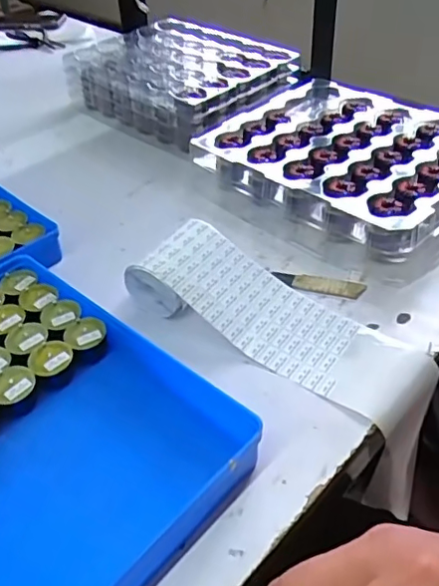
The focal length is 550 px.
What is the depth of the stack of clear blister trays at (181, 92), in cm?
87.7
